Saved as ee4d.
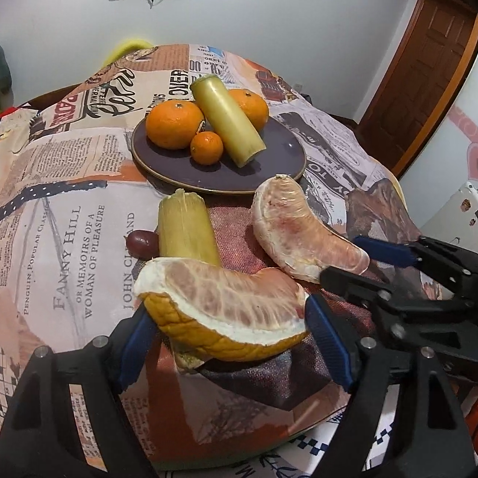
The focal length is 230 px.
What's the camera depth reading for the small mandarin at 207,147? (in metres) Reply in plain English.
0.198m.
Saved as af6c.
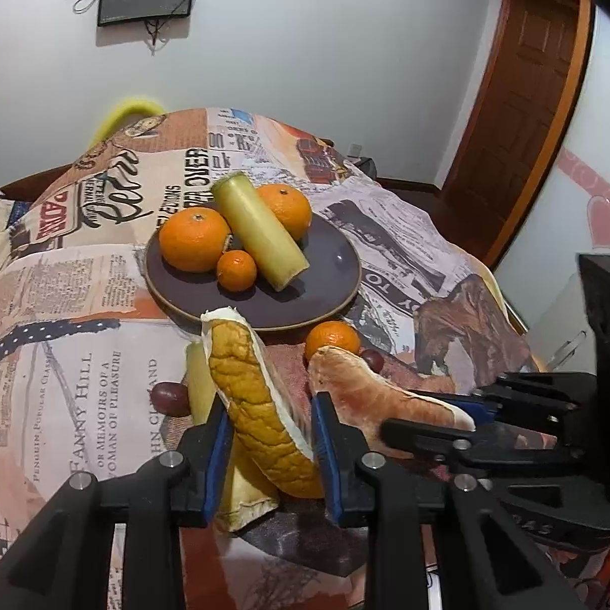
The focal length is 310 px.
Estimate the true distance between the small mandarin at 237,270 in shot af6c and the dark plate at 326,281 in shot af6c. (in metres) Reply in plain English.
Around 0.083m.
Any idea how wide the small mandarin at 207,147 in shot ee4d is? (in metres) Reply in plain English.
That'd be about 0.032m.
